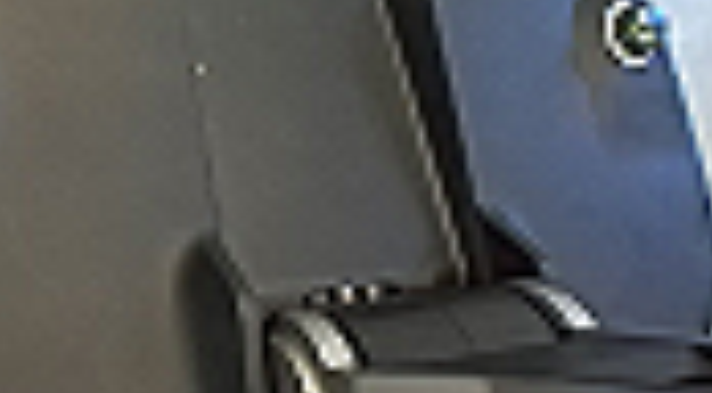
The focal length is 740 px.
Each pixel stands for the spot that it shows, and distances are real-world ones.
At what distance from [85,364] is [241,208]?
0.489ft

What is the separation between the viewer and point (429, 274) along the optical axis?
1.744 feet

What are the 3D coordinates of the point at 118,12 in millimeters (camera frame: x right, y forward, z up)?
(-146, 452, 114)

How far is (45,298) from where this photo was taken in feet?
1.26

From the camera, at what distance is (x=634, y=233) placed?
60.0 centimetres

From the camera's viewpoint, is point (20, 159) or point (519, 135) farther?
point (519, 135)

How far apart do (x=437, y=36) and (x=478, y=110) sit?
62 millimetres

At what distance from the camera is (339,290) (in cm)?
49.2

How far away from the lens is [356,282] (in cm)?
50.3

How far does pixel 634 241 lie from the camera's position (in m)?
0.60

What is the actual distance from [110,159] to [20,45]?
8.5cm

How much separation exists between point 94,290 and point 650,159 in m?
0.45

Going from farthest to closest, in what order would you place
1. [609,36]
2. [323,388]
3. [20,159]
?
[609,36] → [20,159] → [323,388]

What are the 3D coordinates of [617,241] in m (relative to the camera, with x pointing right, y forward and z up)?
(0.193, 0.590, -0.035)

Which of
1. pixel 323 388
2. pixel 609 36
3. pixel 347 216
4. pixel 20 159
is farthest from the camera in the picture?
pixel 609 36

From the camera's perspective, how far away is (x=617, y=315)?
1.872 feet

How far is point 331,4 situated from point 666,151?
0.29m

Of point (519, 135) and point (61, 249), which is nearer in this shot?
point (61, 249)

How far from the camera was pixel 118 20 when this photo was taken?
450 millimetres

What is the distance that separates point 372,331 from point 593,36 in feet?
1.18

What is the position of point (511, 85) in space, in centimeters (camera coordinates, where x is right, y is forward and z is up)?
(11.2, 58.2, 8.0)

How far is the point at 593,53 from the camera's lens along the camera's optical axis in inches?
24.59
